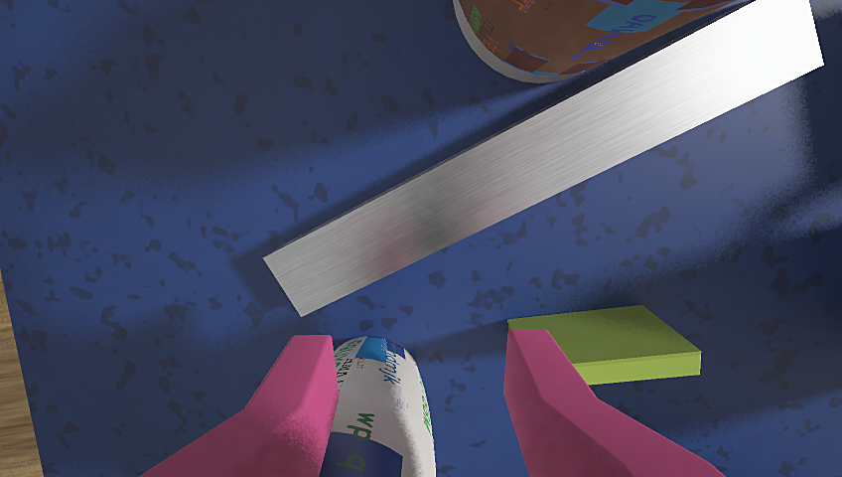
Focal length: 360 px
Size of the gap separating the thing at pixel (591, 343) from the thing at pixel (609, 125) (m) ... 0.04 m
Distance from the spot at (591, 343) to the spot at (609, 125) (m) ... 0.07 m
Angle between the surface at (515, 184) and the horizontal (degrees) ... 0 deg
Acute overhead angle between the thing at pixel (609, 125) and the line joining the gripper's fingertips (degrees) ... 26 deg
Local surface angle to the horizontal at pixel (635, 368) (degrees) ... 0 deg
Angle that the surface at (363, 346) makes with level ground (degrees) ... 78 deg
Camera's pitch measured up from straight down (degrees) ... 15 deg
